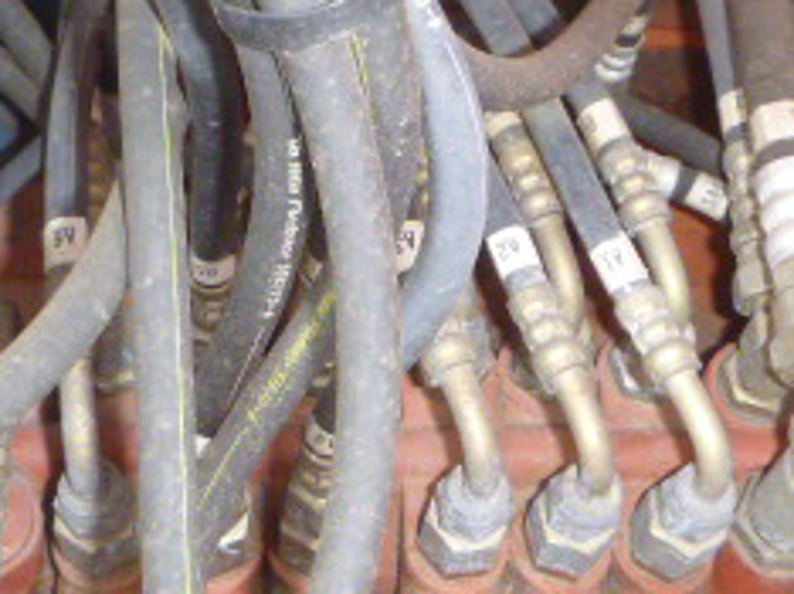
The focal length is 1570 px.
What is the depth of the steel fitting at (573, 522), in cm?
47.5
